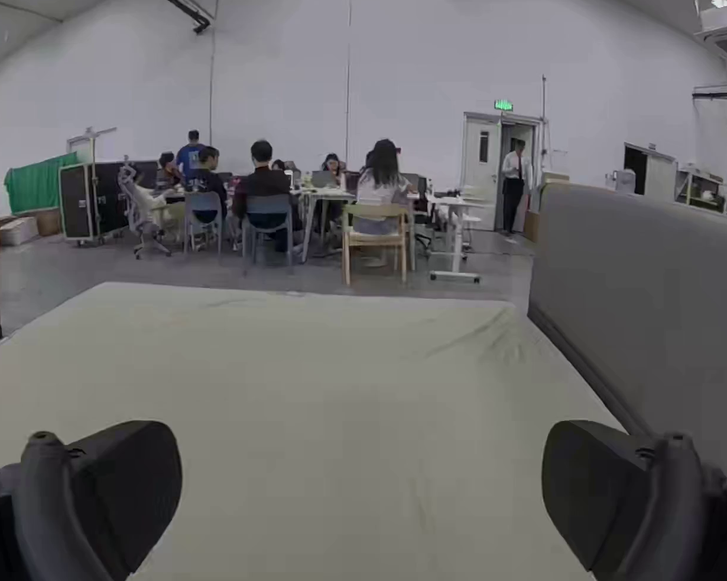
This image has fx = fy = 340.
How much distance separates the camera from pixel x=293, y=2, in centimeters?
448.9

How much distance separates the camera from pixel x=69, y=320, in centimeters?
100.3

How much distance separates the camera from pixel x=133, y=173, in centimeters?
319.6

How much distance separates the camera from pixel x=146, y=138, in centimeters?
538.9

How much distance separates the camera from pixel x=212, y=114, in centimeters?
526.3

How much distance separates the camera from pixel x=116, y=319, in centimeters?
105.5

